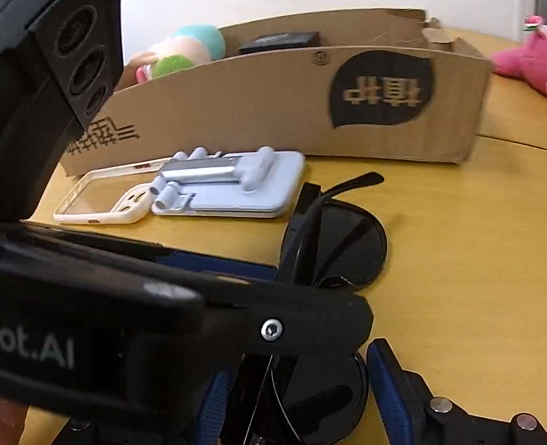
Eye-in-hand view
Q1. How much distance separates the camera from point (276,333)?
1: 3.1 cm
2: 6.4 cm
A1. 2

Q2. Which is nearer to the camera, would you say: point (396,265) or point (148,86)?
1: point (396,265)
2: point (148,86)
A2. 1

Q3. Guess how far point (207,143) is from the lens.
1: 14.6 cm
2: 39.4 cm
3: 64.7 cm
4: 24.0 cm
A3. 4

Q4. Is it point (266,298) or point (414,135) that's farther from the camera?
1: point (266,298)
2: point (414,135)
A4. 2

